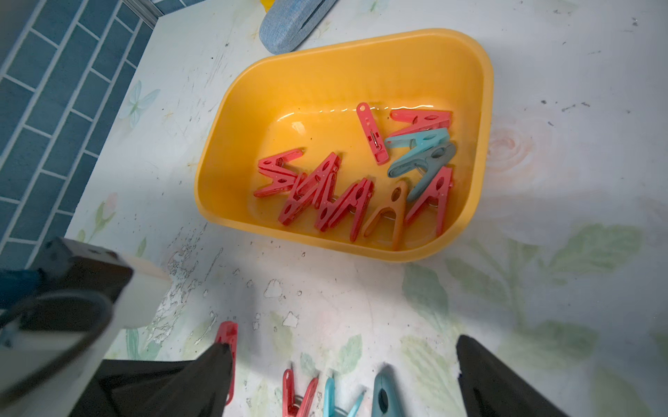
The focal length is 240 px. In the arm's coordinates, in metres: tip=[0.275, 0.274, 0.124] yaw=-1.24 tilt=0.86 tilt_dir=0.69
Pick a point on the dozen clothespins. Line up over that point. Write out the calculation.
Dozen clothespins: at (347, 195)
Going straight down, the gripper lands at: (390, 325)
Gap right in the image ≈ -0.032 m
Gap up in the image ≈ 0.108 m
Image right, in the arm's axes = (cos(yaw), sin(yaw)) = (cos(-1.24), sin(-1.24)) = (0.325, -0.946)
Image up, in the arm's axes = (-sin(yaw), cos(yaw)) = (0.946, 0.325)
Move = gap right · image right + gap up · image up = -0.032 · (0.325, -0.946) + 0.108 · (0.946, 0.325) = (0.092, 0.065) m
Goal = tip + move = (0.275, 0.274) + (0.092, 0.065) = (0.367, 0.339) m
Distance to move = √(0.092² + 0.065²) = 0.113 m
Lined up to begin with (within 0.02 m)? 0.113 ≥ 0.02, so no
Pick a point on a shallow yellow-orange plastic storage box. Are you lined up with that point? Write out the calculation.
Shallow yellow-orange plastic storage box: at (325, 68)
Going straight down, the gripper lands at: (390, 325)
Gap right in the image ≈ -0.037 m
Gap up in the image ≈ 0.217 m
Image right, in the arm's axes = (cos(yaw), sin(yaw)) = (cos(-1.24), sin(-1.24)) = (0.325, -0.946)
Image up, in the arm's axes = (-sin(yaw), cos(yaw)) = (0.946, 0.325)
Move = gap right · image right + gap up · image up = -0.037 · (0.325, -0.946) + 0.217 · (0.946, 0.325) = (0.193, 0.106) m
Goal = tip + move = (0.275, 0.274) + (0.193, 0.106) = (0.468, 0.380) m
Distance to move = √(0.193² + 0.106²) = 0.220 m
Lined up (within 0.02 m)? 0.220 ≥ 0.02, so no
